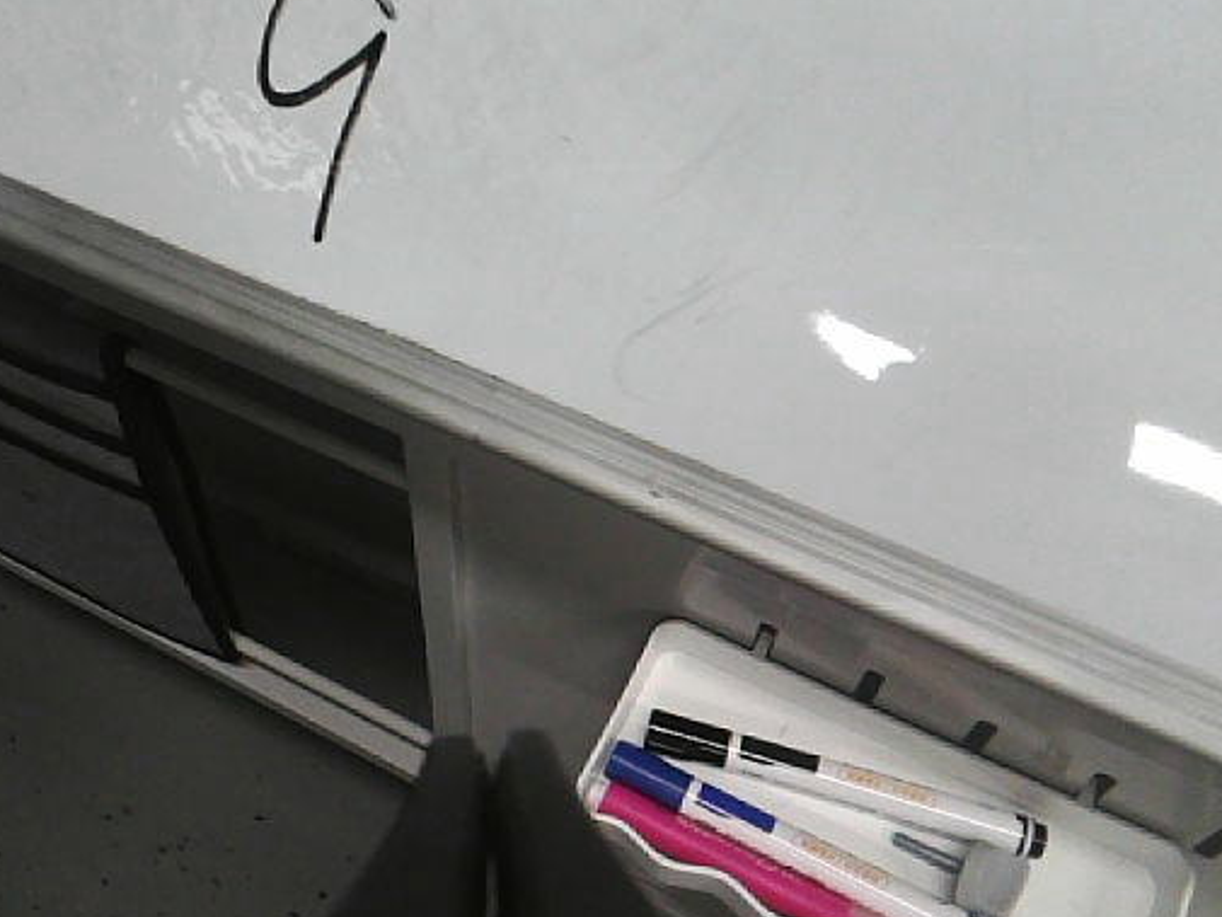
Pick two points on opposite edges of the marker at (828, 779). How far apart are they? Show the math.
Real span ~ 14.2 cm
Edge pixels: (649, 728), (1046, 842)
Span in the image = sqrt((1046 - 649)**2 + (842 - 728)**2) = 413 px
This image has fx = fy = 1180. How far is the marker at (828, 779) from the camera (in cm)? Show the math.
Depth = focal length * real span / span in the image = 1180 * 14.2 / 413 = 40.6 cm
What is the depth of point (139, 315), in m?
0.40
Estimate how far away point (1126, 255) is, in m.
0.28
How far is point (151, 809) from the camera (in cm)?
114.1
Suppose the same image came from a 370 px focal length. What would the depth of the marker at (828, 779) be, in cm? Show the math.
Depth = focal length * real span / span in the image = 370 * 14.2 / 413 = 12.7 cm
